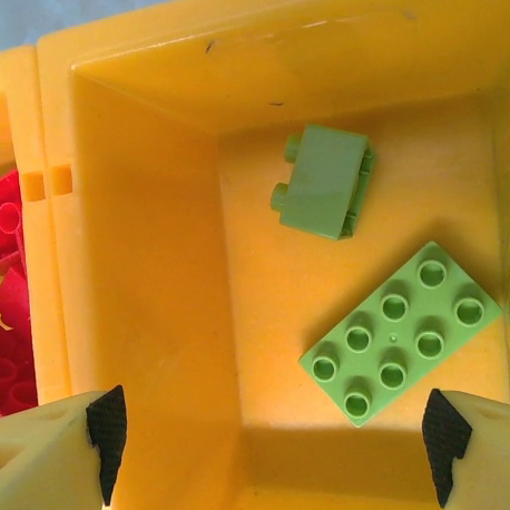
**Question:** The lime square brick at (430,309) width?
**Answer:** Somewhere near 3.1 cm.

**Question:** What would a ruler say the lime square brick at (430,309) is, lengthwise?
**Answer:** That's around 6.2 cm.

**Question:** So how far away from us is the lime-filled orange bin at (482,84) in this picture?
**Answer:** Somewhere near 13.2 cm.

**Question:** How far back from the lens is the lime square brick at (430,309)?
**Answer:** The depth is 14.3 cm.

